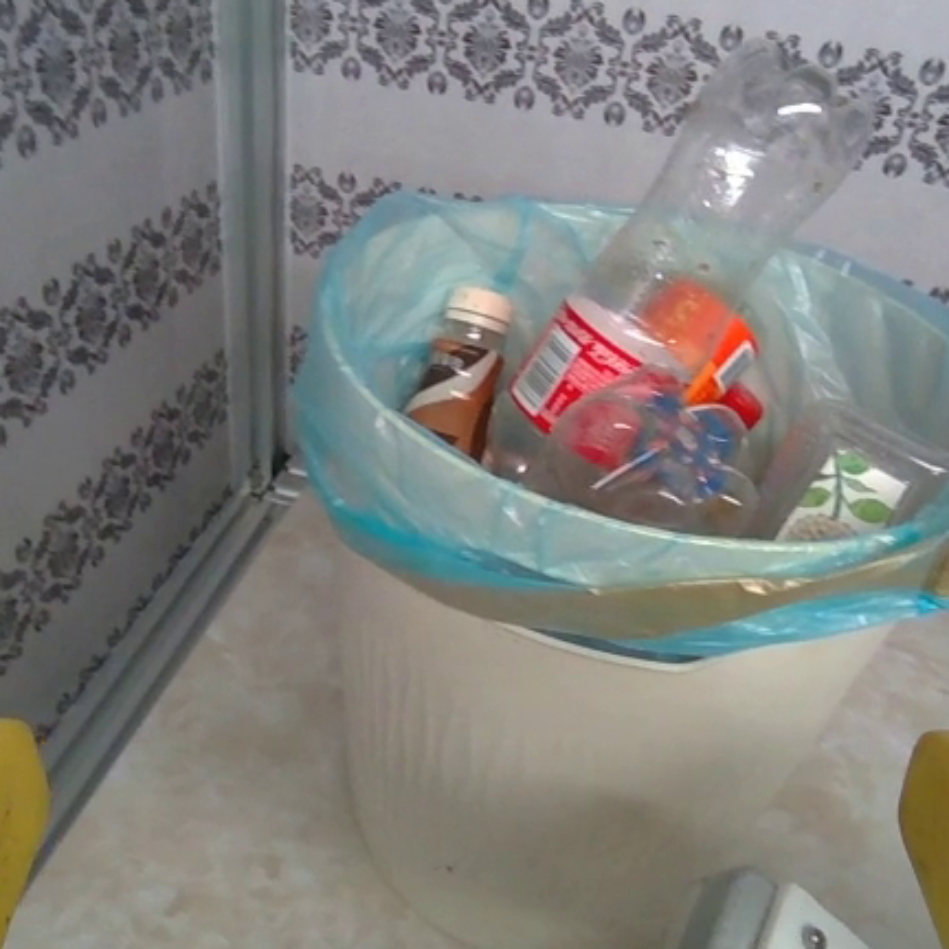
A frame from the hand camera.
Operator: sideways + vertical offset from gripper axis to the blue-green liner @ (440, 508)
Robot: left by 10 millimeters, down by 59 millimeters
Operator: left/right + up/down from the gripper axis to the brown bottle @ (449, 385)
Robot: left by 12 millimeters, down by 81 millimeters
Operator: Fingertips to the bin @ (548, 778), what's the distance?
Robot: 245 millimeters
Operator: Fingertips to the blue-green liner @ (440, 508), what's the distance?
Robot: 170 millimeters
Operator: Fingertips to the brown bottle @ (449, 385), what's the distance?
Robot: 329 millimeters
